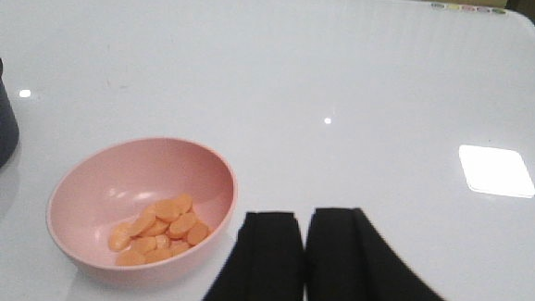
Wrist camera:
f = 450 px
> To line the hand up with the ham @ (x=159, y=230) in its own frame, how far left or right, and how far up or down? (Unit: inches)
Left 4.4in, then down 5.5in
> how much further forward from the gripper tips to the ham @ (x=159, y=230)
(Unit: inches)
Approximately 8.4in
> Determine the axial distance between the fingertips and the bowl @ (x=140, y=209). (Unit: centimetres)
Approximately 23.3cm
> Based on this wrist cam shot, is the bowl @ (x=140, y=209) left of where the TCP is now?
Yes
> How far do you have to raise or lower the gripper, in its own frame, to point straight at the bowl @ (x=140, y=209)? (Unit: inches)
Down 5.2in
